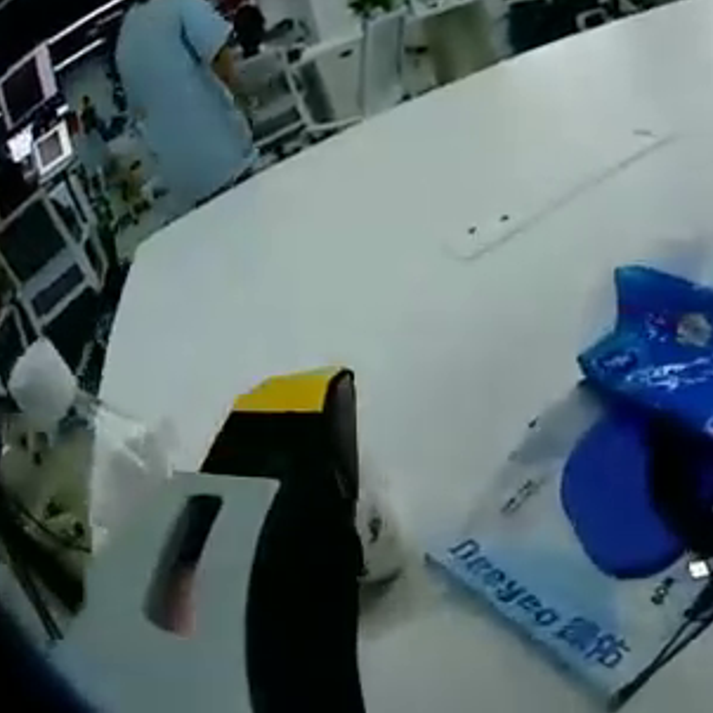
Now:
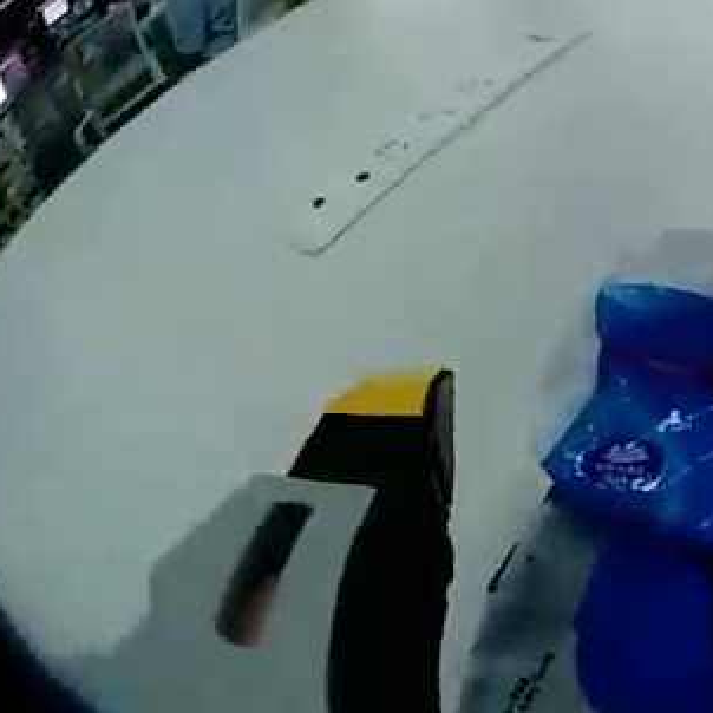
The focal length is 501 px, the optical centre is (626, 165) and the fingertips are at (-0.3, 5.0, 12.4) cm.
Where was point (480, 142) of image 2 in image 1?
[590, 203]
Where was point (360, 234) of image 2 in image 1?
[499, 252]
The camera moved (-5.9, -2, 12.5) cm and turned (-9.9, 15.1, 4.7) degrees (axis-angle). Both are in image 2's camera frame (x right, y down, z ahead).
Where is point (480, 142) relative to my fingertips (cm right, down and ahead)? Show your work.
Same point in image 1: (590, 203)
Lens distortion: too large to triangulate
Depth by eye ≈ 30.4 cm
Right of the camera ≈ -9.1 cm
Down from the camera ≈ -1.4 cm
Offset = (right, down, depth) - fingertips = (-9.1, -1.4, 30.4) - (-0.3, 5.0, 12.4) = (-8.8, -6.4, 18.0) cm
Between the fingers? no
